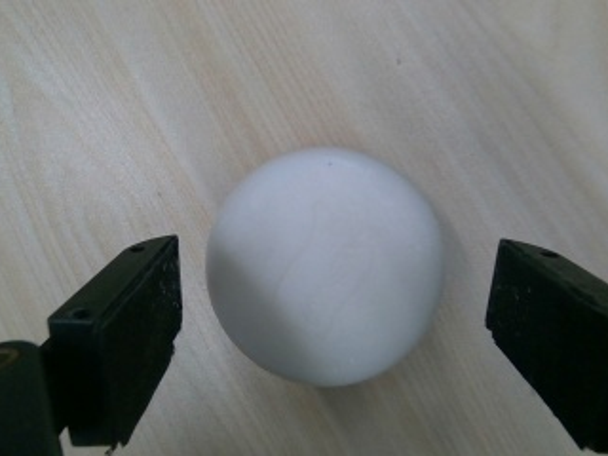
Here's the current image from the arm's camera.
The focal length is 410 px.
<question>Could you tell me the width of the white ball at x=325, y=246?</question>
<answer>~0.062 metres.</answer>
